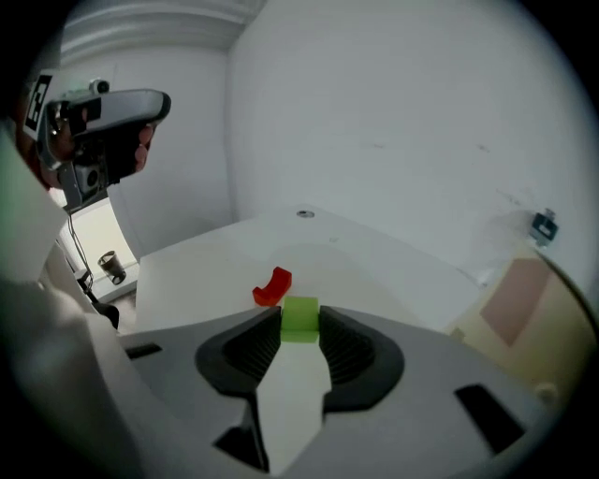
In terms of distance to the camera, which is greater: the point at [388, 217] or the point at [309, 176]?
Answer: The point at [309, 176]
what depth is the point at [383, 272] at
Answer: 270 mm
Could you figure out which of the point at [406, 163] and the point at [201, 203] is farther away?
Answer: The point at [201, 203]
